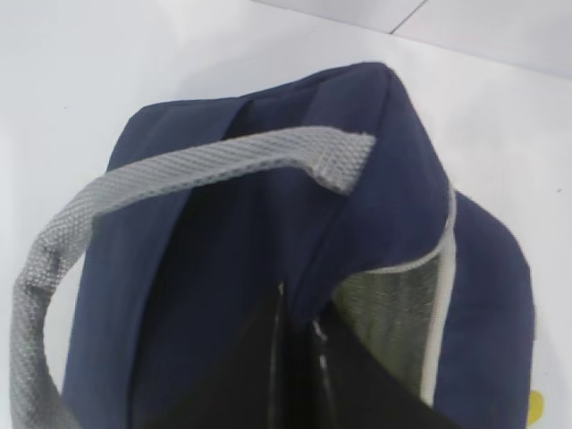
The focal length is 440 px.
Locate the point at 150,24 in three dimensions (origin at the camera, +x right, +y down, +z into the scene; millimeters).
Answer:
(-108, -140, 353)

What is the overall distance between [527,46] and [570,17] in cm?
5.8

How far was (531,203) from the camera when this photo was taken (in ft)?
1.716

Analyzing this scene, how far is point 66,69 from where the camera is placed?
1.029 feet

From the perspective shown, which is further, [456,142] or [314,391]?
[456,142]

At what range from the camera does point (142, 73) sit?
1.112 ft

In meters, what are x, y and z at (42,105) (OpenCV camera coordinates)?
(-0.165, -0.064, 0.300)

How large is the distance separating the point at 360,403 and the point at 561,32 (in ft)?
1.909

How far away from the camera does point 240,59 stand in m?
0.387

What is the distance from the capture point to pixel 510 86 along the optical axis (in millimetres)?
563

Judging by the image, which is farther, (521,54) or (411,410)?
(521,54)

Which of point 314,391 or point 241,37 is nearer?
point 314,391

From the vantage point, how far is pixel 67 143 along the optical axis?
30.0 cm

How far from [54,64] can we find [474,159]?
42.1 cm

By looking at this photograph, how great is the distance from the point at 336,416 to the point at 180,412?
0.022 metres

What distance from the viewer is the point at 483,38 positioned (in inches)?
20.25

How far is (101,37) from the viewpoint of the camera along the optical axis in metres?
0.332
